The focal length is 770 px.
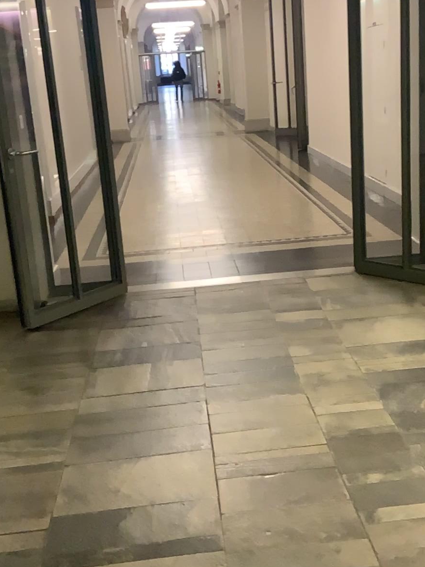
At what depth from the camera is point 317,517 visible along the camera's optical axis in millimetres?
2567

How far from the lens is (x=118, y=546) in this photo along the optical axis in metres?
2.51

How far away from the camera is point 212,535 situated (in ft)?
8.28

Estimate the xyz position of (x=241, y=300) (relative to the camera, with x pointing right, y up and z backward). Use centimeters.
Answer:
(18, -11, -482)

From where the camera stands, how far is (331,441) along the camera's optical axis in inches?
120

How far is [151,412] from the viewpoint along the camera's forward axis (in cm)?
342

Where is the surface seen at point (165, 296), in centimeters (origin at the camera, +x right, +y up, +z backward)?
(-30, -9, -501)

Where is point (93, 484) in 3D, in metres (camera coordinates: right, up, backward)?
(-0.44, -0.74, -2.88)

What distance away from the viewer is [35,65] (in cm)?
449

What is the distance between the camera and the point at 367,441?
9.90 feet

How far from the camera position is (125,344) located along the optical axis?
4273 mm

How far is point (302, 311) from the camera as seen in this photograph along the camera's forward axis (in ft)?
15.0
